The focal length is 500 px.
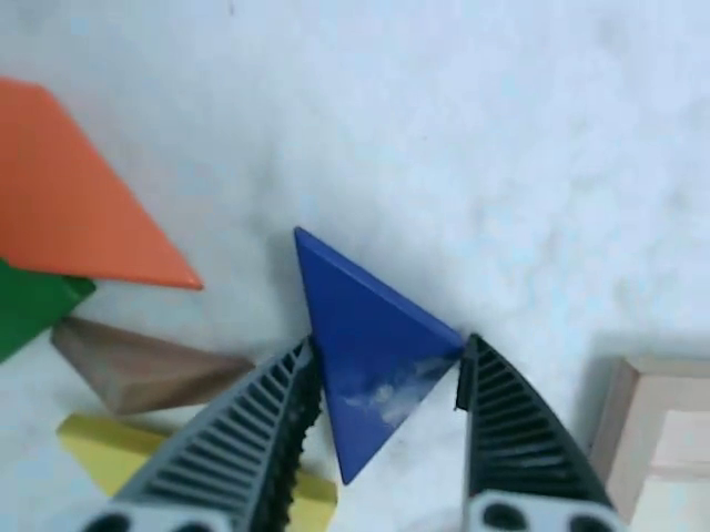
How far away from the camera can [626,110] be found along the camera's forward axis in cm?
10.4

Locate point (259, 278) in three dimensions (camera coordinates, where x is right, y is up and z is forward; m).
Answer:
(-0.022, -0.003, 0.112)

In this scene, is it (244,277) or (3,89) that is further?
(244,277)

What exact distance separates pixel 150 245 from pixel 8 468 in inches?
3.04

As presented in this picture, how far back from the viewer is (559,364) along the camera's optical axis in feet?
0.401

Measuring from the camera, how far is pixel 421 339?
0.356ft

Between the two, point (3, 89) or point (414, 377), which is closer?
point (3, 89)

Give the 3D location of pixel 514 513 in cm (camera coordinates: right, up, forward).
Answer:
(2.3, -3.6, 7.4)

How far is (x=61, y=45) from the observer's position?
0.095m

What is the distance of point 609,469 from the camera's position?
0.401 ft

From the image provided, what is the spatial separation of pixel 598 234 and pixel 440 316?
0.039 m

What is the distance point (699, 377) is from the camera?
114mm

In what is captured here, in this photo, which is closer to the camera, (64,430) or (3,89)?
(3,89)

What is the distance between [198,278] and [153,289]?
1.5cm

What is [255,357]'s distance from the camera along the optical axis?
0.118 m

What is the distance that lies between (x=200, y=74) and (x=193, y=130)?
11mm

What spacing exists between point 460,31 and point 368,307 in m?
0.058

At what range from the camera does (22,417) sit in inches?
4.77

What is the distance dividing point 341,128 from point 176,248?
0.144 feet

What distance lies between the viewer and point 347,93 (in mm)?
100

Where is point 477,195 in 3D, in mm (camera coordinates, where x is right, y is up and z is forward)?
(26, 15, 108)
